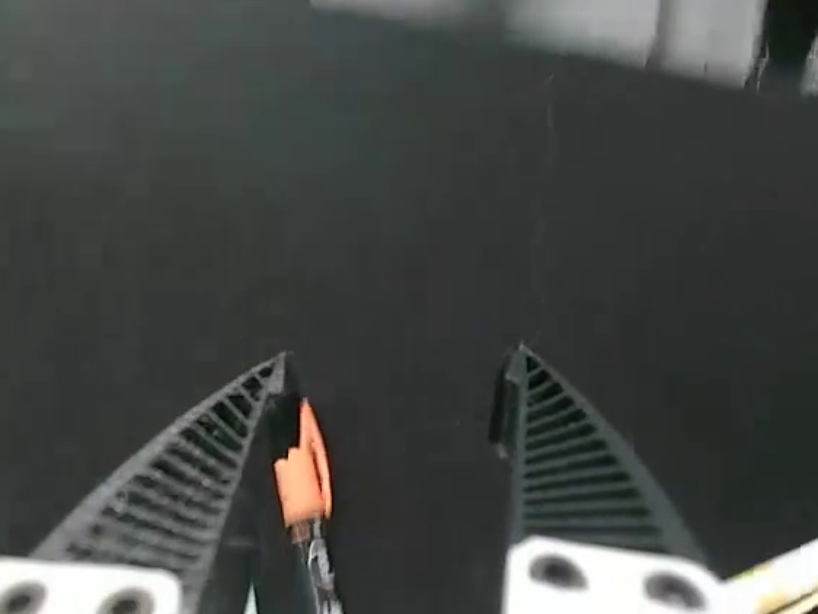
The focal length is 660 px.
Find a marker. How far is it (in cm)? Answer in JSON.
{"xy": [302, 463], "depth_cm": 21.4}
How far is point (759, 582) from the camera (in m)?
0.190
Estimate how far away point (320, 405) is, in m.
0.234
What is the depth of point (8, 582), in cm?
7.4
